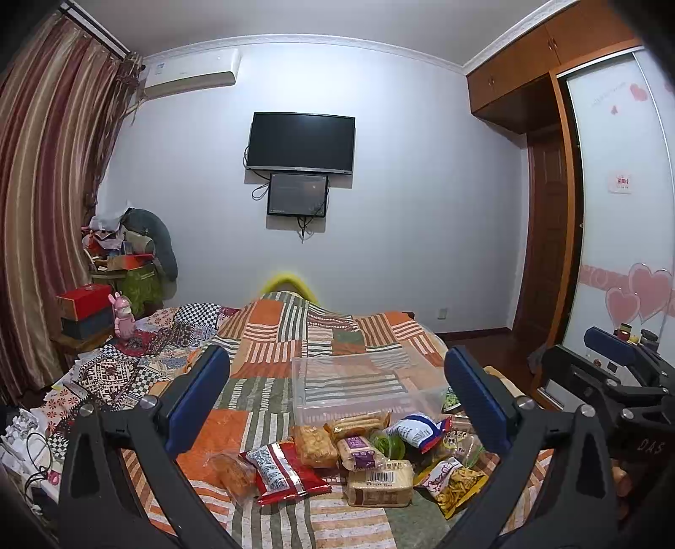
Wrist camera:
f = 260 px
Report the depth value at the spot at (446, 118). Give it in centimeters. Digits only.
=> 173.7
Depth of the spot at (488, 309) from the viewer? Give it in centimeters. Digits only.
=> 212.3
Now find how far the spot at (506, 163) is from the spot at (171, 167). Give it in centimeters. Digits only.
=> 283.7
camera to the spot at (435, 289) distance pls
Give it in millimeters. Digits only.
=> 1996
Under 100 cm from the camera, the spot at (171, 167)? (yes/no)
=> no
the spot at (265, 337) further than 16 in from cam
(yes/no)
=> yes
